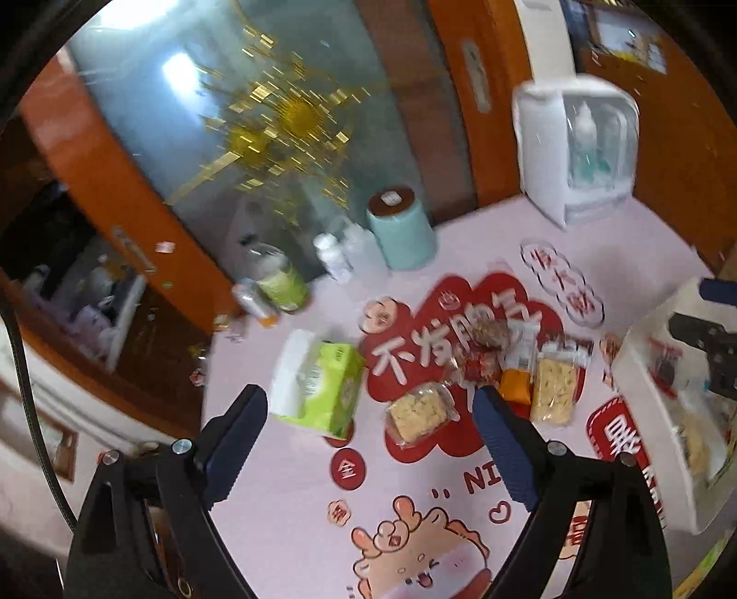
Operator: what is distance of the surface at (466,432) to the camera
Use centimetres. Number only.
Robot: 33.6
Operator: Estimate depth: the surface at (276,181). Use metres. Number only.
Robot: 0.478
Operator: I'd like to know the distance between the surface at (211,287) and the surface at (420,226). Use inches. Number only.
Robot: 18.5
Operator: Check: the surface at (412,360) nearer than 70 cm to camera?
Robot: Yes.
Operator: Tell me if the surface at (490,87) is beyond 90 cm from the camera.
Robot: No.
